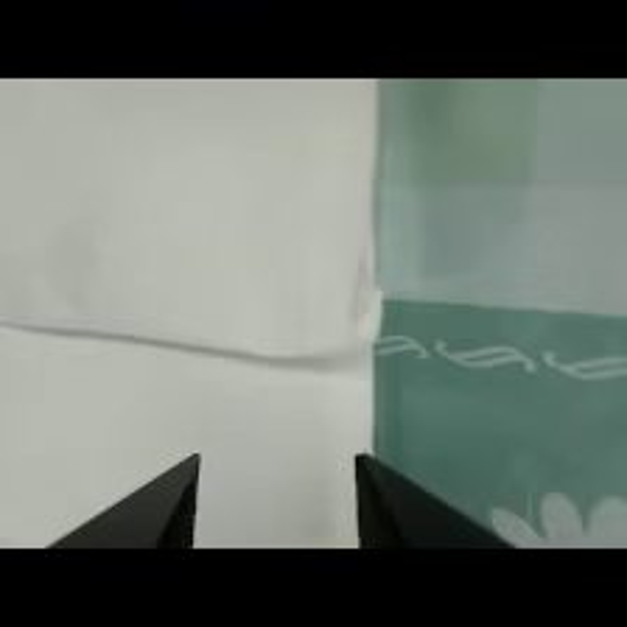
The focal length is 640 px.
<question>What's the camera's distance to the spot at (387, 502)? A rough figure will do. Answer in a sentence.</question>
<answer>It's 16 cm away.</answer>
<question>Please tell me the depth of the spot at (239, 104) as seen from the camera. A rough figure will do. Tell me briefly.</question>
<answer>Looks like 22 cm.</answer>
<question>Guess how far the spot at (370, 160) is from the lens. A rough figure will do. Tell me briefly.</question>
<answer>21 cm or so.</answer>
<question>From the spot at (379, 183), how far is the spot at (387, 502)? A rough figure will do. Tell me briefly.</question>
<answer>11 cm</answer>
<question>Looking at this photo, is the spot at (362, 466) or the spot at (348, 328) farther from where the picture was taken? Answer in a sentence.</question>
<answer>The spot at (348, 328) is the more distant one.</answer>
